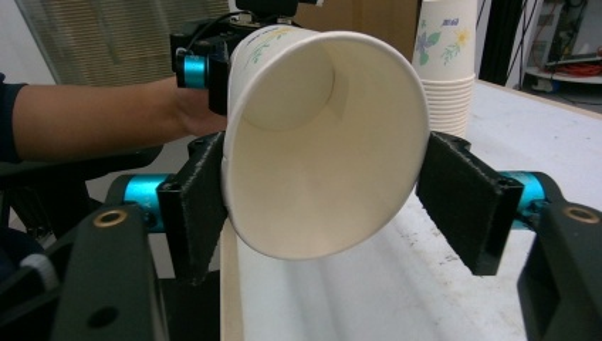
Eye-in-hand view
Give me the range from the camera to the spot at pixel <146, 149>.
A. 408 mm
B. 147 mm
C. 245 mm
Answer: A
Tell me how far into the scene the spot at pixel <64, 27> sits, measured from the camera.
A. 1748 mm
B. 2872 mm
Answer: A
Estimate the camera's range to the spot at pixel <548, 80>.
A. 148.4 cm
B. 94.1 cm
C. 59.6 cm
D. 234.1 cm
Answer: D
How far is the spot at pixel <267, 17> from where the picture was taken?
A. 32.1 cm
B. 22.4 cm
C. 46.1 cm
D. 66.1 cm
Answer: B
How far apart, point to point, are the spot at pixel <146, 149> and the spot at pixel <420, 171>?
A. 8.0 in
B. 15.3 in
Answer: B
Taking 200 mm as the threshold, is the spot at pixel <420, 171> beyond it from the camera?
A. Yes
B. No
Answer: B
